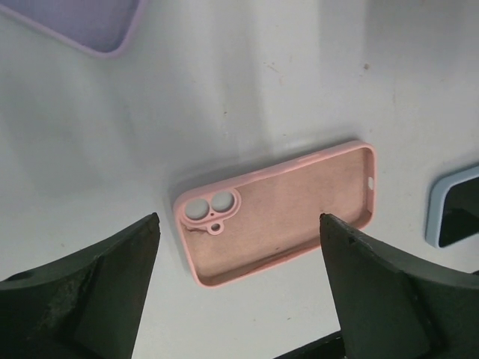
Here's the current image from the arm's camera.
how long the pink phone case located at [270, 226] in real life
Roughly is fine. Somewhere around 6 in.
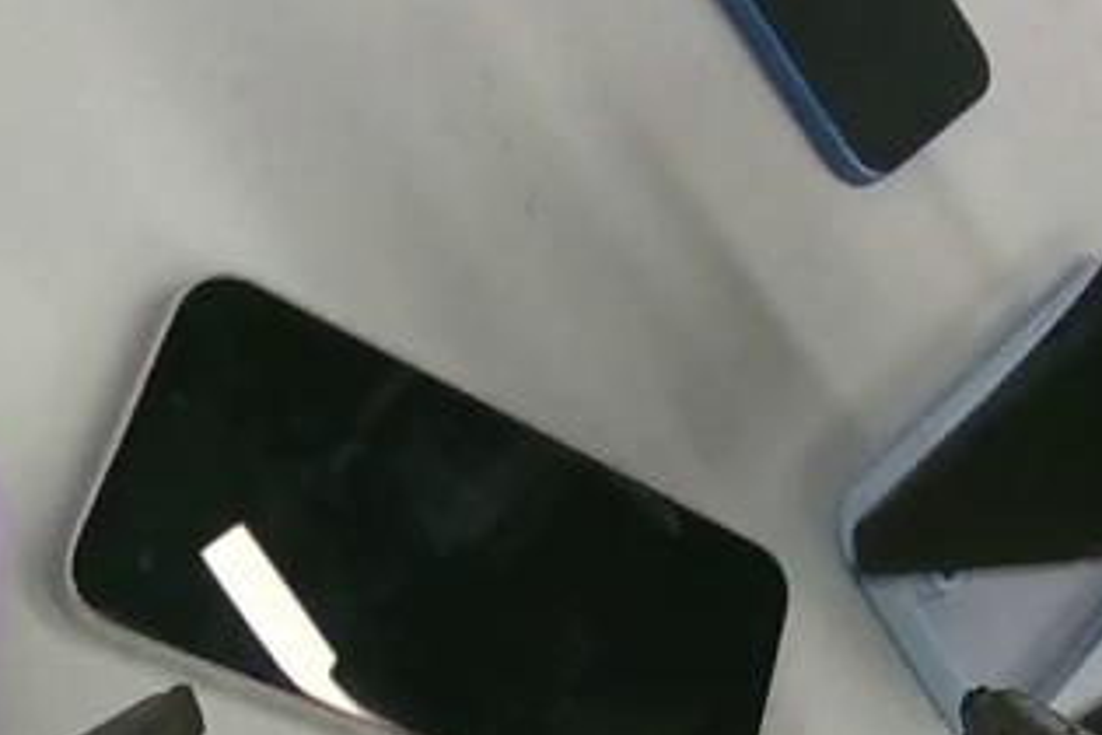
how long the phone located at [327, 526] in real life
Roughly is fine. Somewhere around 6 in.
